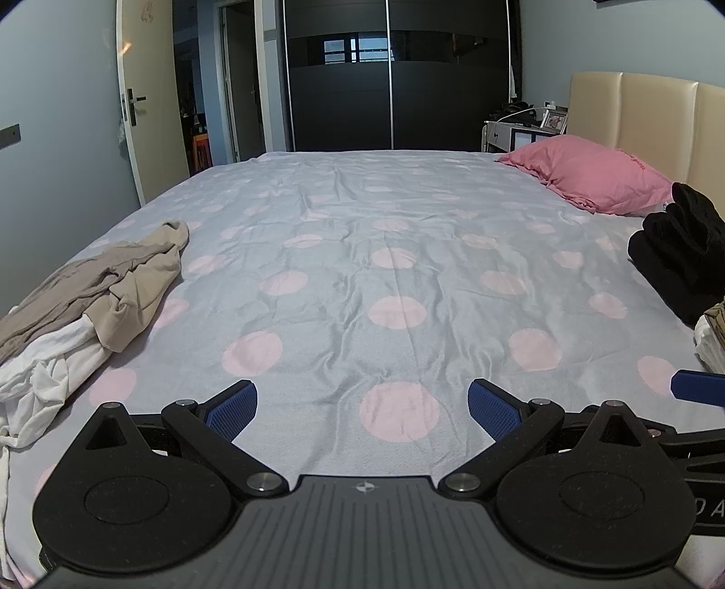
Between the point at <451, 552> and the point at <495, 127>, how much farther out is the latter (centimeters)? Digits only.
177.9
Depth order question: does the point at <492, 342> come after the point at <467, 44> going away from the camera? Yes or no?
no
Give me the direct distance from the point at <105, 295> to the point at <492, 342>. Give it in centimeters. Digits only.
51.8
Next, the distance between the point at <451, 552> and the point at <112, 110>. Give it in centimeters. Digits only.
238.4
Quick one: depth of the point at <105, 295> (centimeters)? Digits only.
37.6
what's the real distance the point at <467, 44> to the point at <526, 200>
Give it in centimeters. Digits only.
195.5
